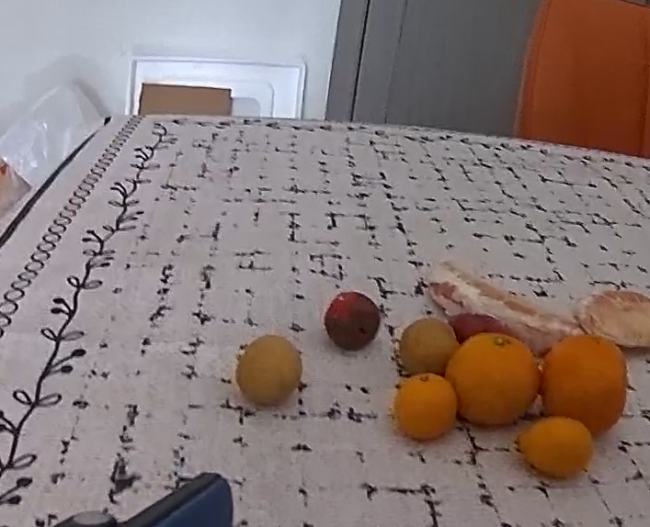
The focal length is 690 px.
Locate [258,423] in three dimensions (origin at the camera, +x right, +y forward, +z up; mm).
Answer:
(-26, 259, -61)

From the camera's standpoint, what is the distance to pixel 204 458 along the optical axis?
0.235m

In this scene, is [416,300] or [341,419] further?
[416,300]

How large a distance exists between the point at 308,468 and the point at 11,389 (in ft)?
0.423

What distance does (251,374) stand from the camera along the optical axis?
261 millimetres

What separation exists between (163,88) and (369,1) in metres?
0.582

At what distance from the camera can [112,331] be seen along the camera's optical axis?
0.301 m

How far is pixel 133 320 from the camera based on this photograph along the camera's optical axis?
1.019ft

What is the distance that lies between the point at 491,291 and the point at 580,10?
69.5 centimetres

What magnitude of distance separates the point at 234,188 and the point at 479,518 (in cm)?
29.8

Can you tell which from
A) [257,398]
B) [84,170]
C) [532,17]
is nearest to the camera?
[257,398]

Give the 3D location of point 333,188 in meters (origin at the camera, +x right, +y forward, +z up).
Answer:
(0.005, 0.473, 0.052)

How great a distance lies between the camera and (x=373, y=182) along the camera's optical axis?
19.39 inches

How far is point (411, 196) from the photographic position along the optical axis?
47.4cm

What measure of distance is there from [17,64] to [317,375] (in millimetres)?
1786

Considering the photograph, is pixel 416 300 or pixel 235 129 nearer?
pixel 416 300

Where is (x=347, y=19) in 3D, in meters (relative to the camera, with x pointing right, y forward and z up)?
(0.040, 1.731, 0.643)

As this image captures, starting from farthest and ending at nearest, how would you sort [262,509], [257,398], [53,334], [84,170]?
[84,170], [53,334], [257,398], [262,509]

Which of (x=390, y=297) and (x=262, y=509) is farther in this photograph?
(x=390, y=297)

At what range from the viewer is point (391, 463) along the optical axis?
0.244 meters

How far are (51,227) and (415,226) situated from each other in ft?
0.727

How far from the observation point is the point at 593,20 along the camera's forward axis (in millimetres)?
861

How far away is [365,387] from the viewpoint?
286 millimetres
